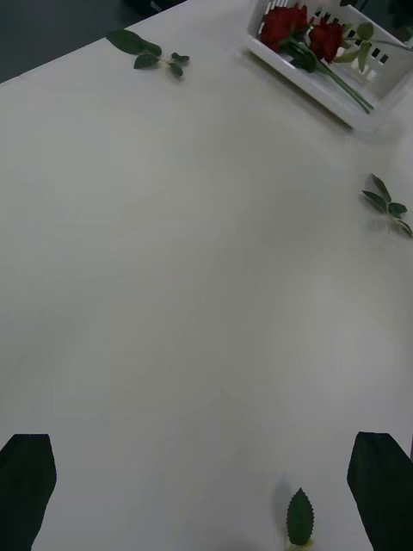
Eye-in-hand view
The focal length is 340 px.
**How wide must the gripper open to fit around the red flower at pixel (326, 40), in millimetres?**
Probably around 75 mm.

